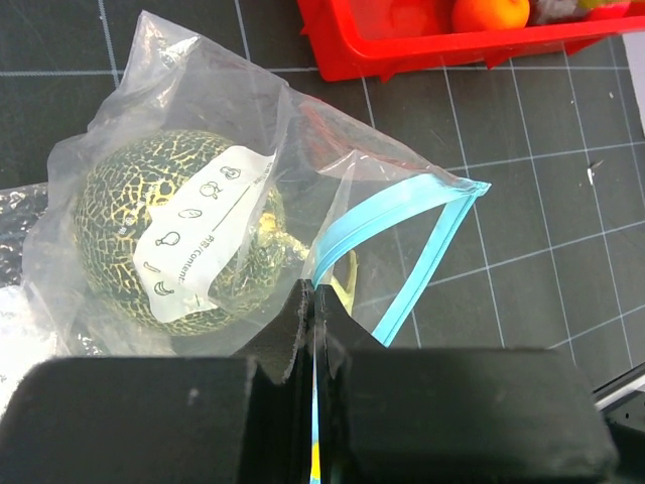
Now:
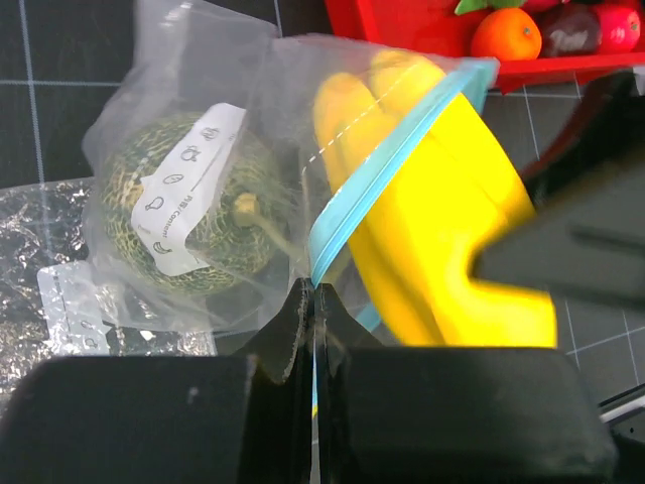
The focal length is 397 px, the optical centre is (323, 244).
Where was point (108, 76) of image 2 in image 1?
[30, 63]
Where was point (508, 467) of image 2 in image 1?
on the gripper
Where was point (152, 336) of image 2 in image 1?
hidden
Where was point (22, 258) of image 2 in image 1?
out of view
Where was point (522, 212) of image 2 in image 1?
moved
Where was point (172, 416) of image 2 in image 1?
on the gripper
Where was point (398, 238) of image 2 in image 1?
moved
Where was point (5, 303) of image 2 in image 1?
out of view
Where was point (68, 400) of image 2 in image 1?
on the gripper
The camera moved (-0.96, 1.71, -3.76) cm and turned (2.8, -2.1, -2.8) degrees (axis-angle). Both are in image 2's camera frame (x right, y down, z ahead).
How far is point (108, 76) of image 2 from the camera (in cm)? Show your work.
In image 1: (30, 63)
Lens distortion: small
Corrected for the turn = (30, 63) rotated by (-2.8, 2.1, 2.8) degrees = (66, 77)
Shift in x = 66 - 108 = -42 px
Pixels from centre = 66 - 323 = -257 px
Depth = (focal length * move right - pixels from centre * move ahead) / shift = (397 * (-0.96) - (-257) * (-3.76)) / (-42) = (-381.12 - 966.32) / (-42) = -1347.44 / (-42) = 32.1 cm
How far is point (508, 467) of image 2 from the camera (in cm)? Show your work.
In image 1: it moves with the camera, so can't triangulate
Depth: about 2.9 cm
